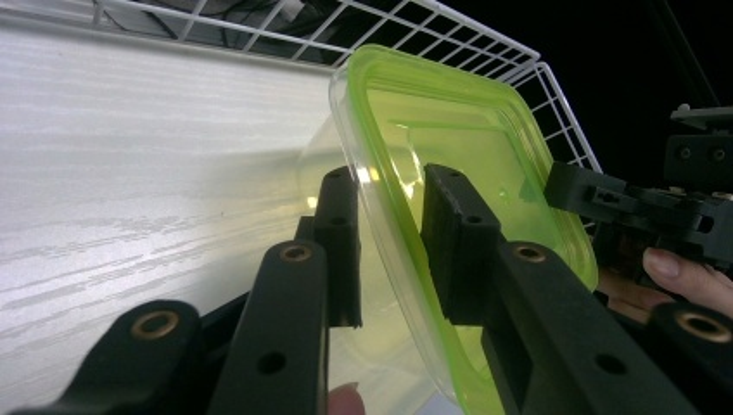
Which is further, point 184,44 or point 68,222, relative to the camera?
point 184,44

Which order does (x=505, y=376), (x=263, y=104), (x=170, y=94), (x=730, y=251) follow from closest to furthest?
(x=505, y=376), (x=170, y=94), (x=263, y=104), (x=730, y=251)

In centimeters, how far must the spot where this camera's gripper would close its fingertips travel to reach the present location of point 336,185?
1.5

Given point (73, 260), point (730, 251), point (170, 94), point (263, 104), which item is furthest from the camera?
point (730, 251)

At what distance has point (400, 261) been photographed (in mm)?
100

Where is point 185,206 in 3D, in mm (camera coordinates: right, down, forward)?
(-55, 0, 114)

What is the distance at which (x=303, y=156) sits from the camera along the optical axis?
155 millimetres

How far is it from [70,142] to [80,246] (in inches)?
1.14

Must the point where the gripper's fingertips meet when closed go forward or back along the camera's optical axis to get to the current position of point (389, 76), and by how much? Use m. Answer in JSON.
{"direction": "forward", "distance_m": 0.026}

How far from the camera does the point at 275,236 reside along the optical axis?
133 mm

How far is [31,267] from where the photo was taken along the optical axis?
86 mm

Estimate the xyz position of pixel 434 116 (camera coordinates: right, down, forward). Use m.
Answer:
(0.030, -0.040, 0.165)

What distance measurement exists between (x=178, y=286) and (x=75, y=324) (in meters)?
0.02

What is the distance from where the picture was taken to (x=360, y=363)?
0.14 metres

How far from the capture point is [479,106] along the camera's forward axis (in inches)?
7.50

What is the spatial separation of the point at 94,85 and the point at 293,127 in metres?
0.07

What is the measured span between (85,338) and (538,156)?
0.681 feet

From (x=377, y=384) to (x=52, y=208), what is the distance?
116 mm

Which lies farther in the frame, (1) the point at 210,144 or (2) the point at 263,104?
(2) the point at 263,104

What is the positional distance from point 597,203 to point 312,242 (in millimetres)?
170

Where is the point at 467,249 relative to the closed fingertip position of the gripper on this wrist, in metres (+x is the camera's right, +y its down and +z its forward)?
(0.017, 0.014, -0.027)

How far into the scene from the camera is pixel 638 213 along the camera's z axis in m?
0.19

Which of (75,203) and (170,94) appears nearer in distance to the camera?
(75,203)

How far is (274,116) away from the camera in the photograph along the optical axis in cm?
15.2

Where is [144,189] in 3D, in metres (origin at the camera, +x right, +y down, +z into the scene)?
(-0.064, -0.005, 0.108)

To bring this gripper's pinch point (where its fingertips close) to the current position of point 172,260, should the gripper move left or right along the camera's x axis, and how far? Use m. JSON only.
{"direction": "left", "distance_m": 0.060}

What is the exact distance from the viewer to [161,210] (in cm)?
10.9
